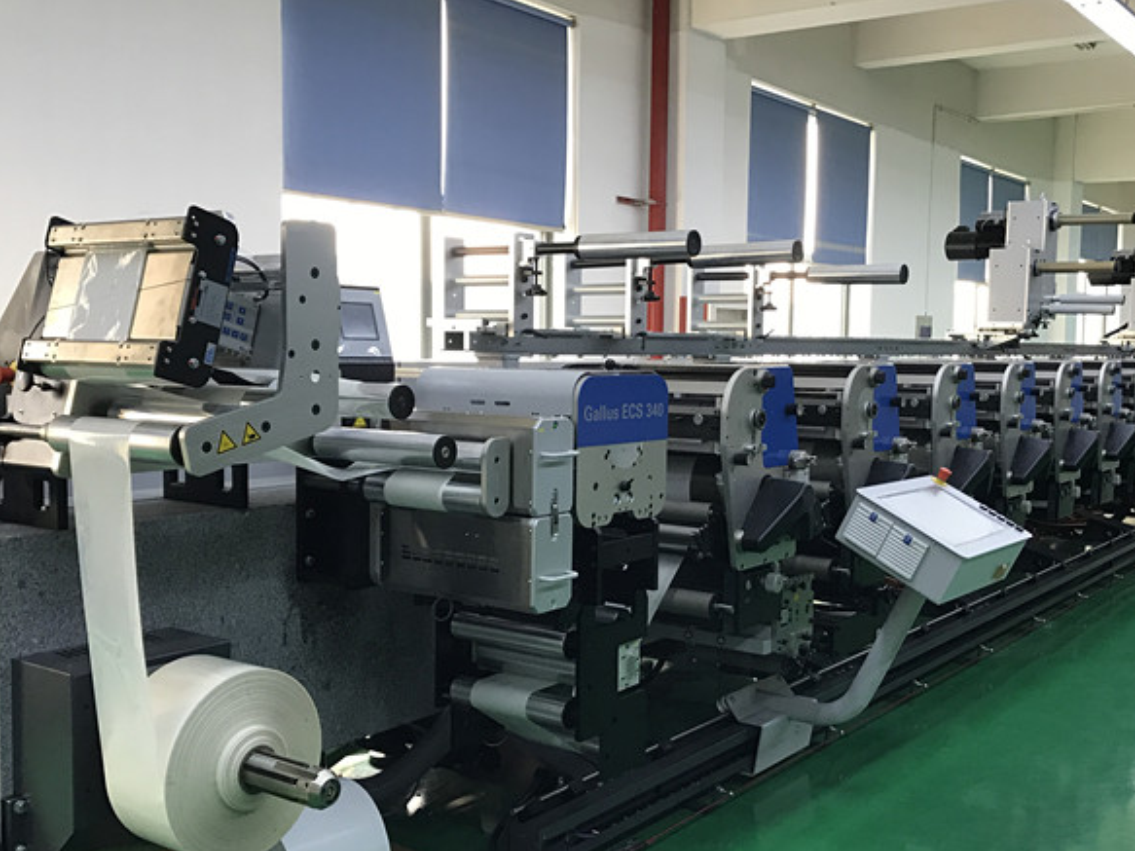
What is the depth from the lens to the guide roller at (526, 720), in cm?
296.7
